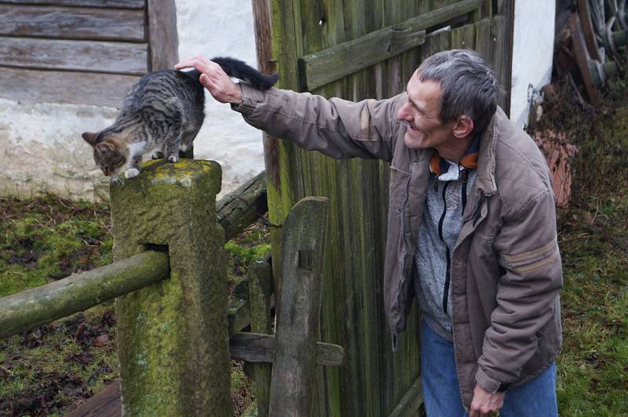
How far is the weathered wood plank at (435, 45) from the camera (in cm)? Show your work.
Opposite edges: (450, 26), (423, 60)
True size ≈ 24.4 cm
Size in the image = sqrt((450 - 423)^2 + (60 - 26)^2) = 43 px
Focal length ≈ 690 px
Distance from the camera = focal length * true size / size in the image = 690 * 24.4 / 43 = 391.5 cm
